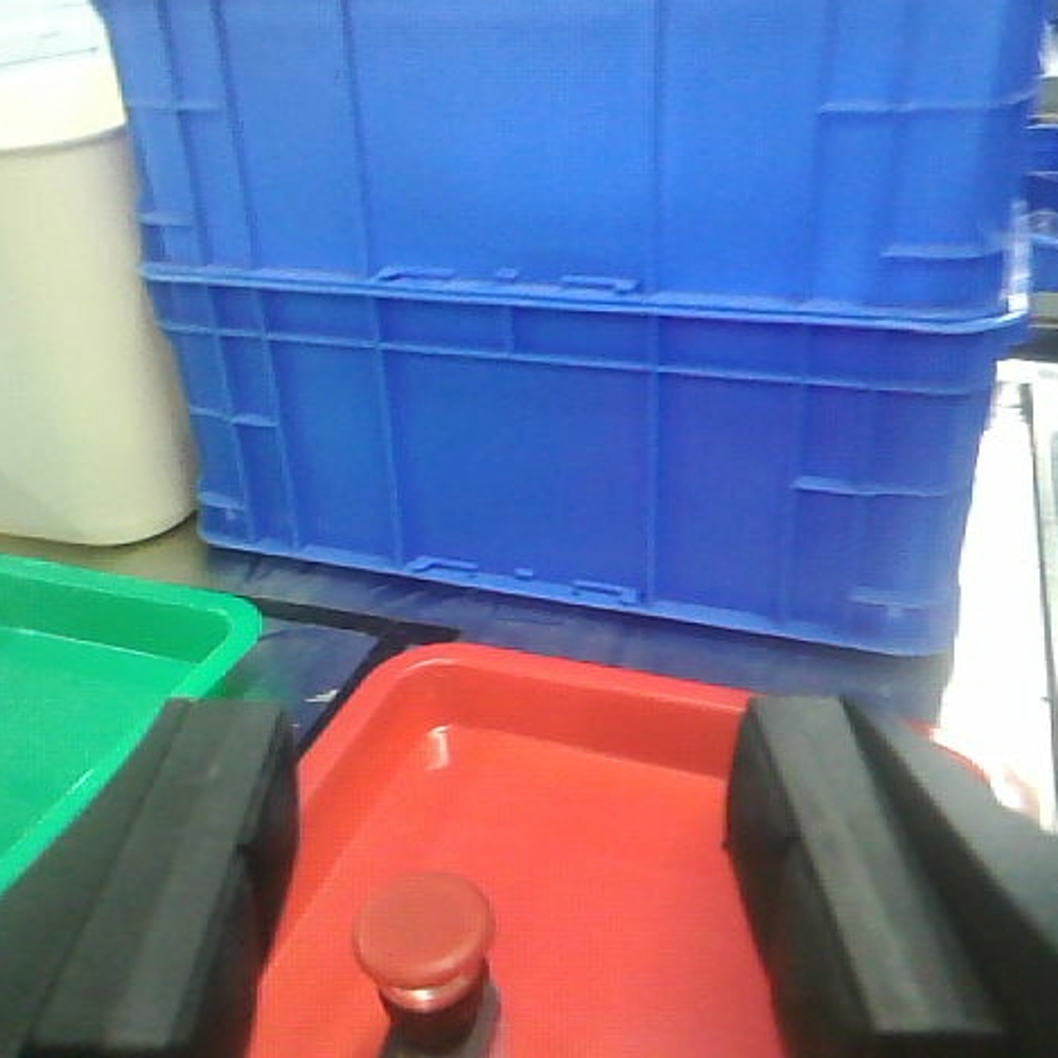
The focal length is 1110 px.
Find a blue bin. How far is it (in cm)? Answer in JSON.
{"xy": [698, 138], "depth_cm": 43.9}
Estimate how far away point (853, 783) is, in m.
0.100
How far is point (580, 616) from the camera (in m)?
0.551
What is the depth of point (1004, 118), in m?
0.403
